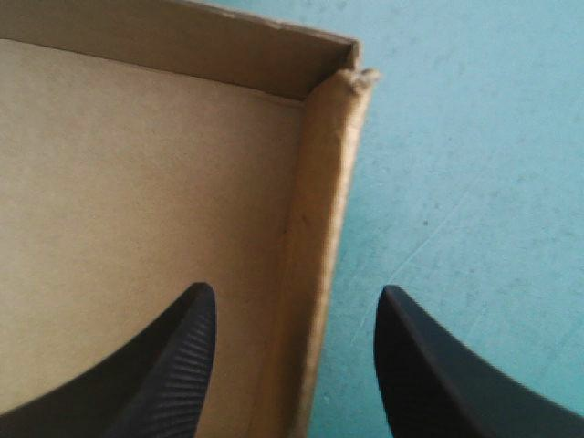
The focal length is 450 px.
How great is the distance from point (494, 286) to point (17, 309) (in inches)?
8.22

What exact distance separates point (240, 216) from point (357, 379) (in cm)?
9.1

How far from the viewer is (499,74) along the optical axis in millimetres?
198

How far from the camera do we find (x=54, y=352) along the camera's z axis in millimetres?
197

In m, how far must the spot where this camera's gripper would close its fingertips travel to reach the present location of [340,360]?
0.095

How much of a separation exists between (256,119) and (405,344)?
0.403 ft

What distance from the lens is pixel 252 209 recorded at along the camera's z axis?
196 mm

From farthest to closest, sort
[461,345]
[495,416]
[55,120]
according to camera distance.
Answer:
[55,120] > [461,345] > [495,416]

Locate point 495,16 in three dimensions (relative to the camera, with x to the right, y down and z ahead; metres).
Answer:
(0.088, -0.078, 0.195)

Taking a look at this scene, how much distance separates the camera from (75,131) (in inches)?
7.46

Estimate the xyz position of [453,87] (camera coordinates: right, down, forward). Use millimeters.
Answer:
(71, -48, 197)

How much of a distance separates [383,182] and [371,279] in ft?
0.145

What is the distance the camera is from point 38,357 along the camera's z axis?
0.644ft

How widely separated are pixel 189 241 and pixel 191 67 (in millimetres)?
72

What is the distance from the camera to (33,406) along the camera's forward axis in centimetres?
6.6

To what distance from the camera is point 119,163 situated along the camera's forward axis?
191mm

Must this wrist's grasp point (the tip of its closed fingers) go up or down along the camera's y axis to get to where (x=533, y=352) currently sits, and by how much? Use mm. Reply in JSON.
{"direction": "down", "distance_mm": 39}

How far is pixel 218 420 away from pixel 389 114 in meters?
0.155

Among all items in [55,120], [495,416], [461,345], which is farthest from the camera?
[55,120]

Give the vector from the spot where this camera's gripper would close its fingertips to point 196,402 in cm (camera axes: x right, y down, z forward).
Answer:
(-2.3, 1.5, -1.8)

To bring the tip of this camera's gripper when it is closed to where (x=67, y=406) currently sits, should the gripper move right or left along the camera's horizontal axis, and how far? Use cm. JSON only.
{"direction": "left", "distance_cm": 3.4}

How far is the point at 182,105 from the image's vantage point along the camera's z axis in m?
0.191

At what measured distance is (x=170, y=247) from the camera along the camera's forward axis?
0.640 feet

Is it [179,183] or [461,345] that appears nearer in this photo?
[461,345]

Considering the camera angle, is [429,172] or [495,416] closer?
[495,416]

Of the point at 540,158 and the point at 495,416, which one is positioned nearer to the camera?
the point at 495,416

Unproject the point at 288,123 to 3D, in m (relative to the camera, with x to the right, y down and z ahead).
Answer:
(-0.001, -0.032, 0.193)
